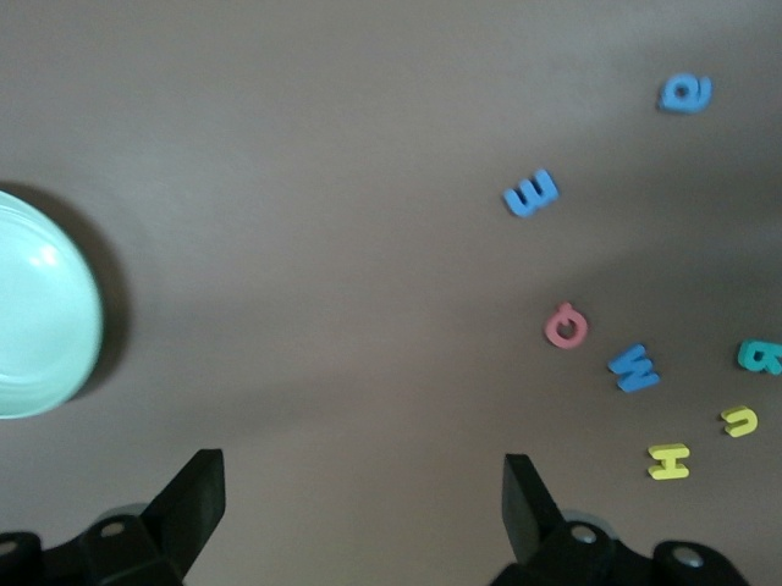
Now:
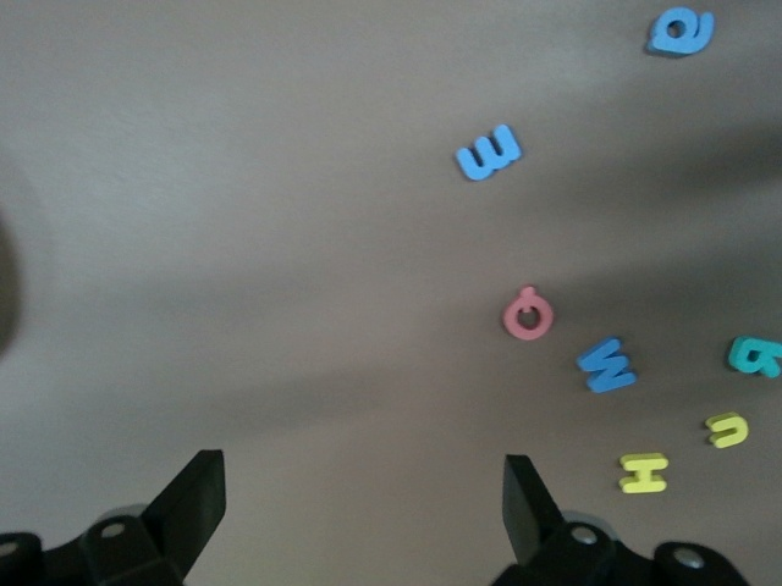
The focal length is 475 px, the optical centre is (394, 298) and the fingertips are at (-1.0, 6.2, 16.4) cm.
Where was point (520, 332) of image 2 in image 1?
[559, 341]
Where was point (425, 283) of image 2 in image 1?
[477, 302]
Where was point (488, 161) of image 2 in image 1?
[530, 199]
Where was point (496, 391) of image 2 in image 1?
[539, 393]
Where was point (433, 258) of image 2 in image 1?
[484, 280]
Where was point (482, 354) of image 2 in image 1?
[526, 361]
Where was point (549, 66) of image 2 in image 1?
[579, 122]
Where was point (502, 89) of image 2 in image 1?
[541, 141]
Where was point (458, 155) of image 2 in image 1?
[505, 195]
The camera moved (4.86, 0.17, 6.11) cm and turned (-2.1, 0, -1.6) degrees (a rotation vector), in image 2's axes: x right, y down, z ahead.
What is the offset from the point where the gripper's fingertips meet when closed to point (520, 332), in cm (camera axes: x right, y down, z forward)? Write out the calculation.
In image 1: (559, 341)
Lens distortion: small
Without the rotation = (559, 341) rotated by (2.1, 0, 1.6) degrees = (558, 328)
Parallax in x = 558 - 520 = 38 px
Pixels from centre = 558 - 394 = 164 px
Depth = (focal length · move right - pixels from centre · move ahead) / parallax = (475 · 4.86 - 164 · 6.11) / 38 = (2308.5 - 1002.04) / 38 = 1306.46 / 38 = 34.4 cm
Right of the camera = (x - centre x) · depth / focal length = (520 - 394) · 34.4 / 475 = 9.1 cm
Down from the camera = (y - centre y) · depth / focal length = (332 - 298) · 34.4 / 475 = 2.5 cm
From the fingertips = (right, down, depth) - fingertips = (9.1, 2.5, 34.4) - (-1.0, 6.2, 16.4) = (10.1, -3.7, 18.0) cm
Between the fingers? no
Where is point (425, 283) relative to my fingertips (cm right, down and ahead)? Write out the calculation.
In image 1: (477, 302)
Lens distortion: small
Without the rotation = (477, 302) rotated by (2.1, 0, 1.6) degrees = (477, 287)
Parallax in x = 477 - 425 = 52 px
Pixels from centre = 477 - 394 = 83 px
Depth = (focal length · move right - pixels from centre · move ahead) / parallax = (475 · 4.86 - 83 · 6.11) / 52 = (2308.5 - 507.13) / 52 = 1801.37 / 52 = 34.6 cm
Right of the camera = (x - centre x) · depth / focal length = (425 - 394) · 34.6 / 475 = 2.3 cm
Down from the camera = (y - centre y) · depth / focal length = (283 - 298) · 34.6 / 475 = -1.1 cm
From the fingertips = (right, down, depth) - fingertips = (2.3, -1.1, 34.6) - (-1.0, 6.2, 16.4) = (3.3, -7.3, 18.2) cm
Between the fingers? no
